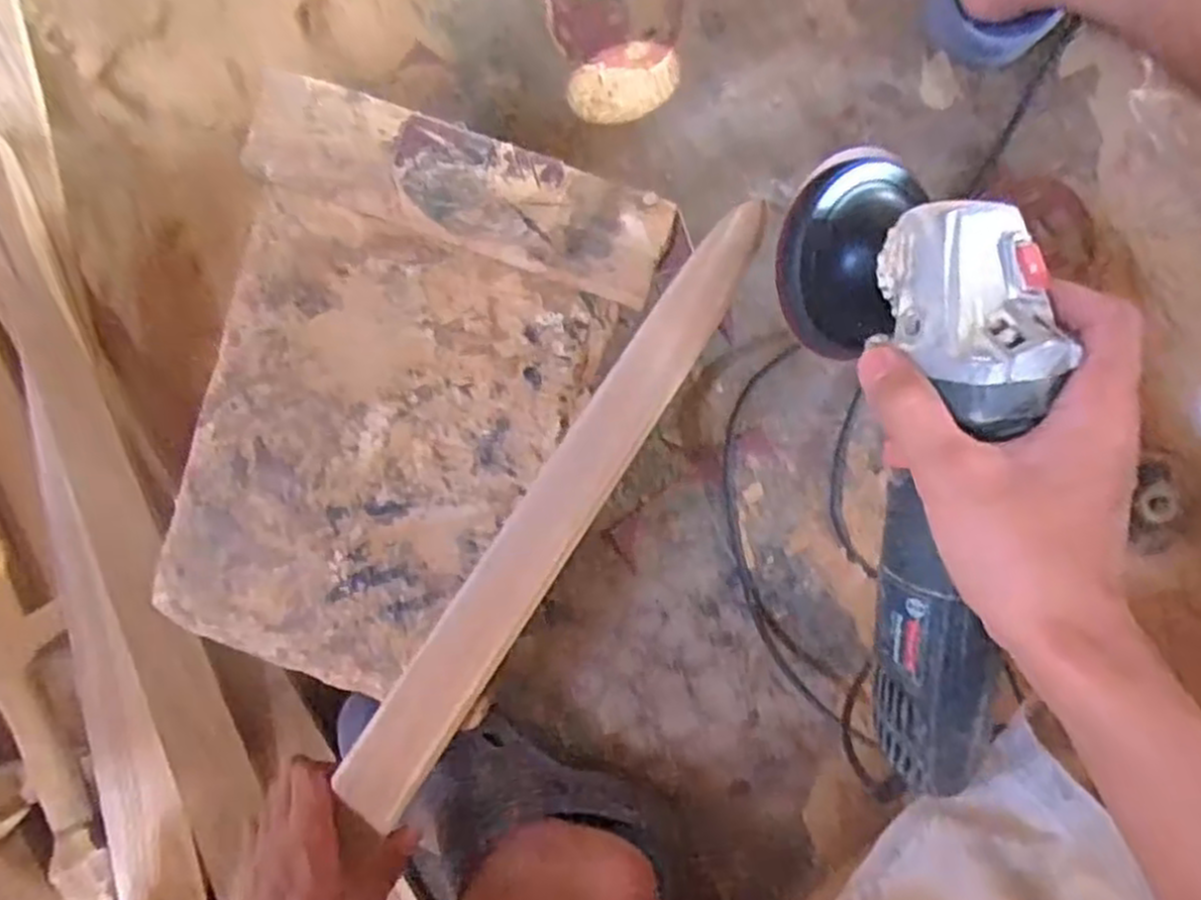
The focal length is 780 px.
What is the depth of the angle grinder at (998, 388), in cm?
34.6
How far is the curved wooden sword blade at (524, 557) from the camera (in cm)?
41.9
